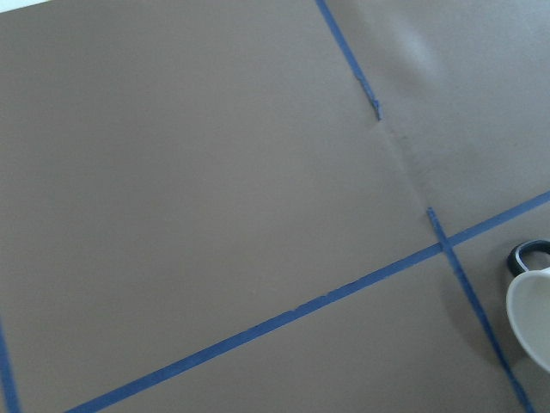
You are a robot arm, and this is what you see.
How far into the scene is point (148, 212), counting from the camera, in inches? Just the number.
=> 14.1
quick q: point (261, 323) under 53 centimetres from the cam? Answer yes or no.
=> yes
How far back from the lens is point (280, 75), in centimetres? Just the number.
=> 42.6
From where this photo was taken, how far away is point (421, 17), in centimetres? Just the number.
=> 48.4
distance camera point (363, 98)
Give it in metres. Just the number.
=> 0.435
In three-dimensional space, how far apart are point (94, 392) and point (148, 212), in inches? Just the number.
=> 5.9
